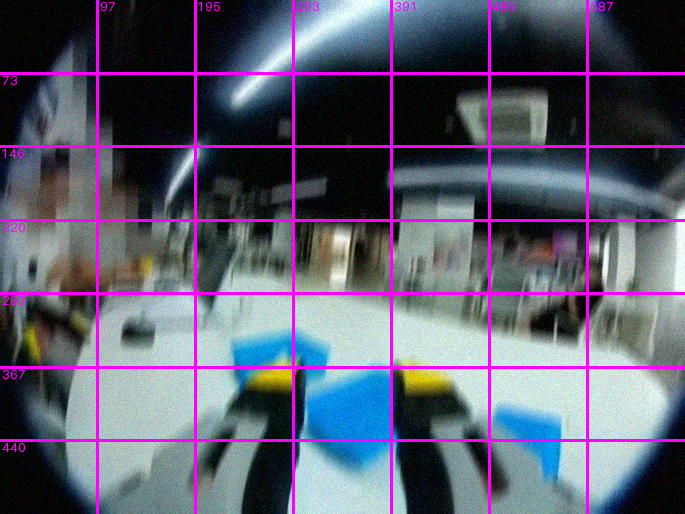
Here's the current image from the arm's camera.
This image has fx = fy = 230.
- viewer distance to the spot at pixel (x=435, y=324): 0.80 meters.
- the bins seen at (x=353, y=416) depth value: 0.25 meters.
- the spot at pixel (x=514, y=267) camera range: 1.96 meters.
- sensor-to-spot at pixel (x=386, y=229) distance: 4.89 meters.
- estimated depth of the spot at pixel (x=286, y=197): 4.81 meters.
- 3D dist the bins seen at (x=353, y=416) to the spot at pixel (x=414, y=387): 0.22 meters.
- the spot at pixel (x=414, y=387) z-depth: 0.08 meters.
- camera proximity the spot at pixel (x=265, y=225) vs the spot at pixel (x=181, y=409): The spot at pixel (x=181, y=409).
